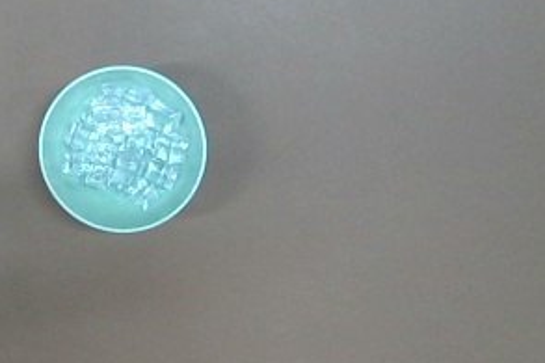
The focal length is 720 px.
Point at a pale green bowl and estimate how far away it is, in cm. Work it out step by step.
Location: (105, 209)
Edges: (39, 148), (205, 148)
Size in pixels = 205 - 39 = 166 px
Real size ≈ 13.5 cm
Distance = focal length · real size / size in pixels = 720 · 13.5 / 166 = 58.6 cm
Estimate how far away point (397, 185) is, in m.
0.636
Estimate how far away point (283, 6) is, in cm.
61.2
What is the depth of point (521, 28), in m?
0.618
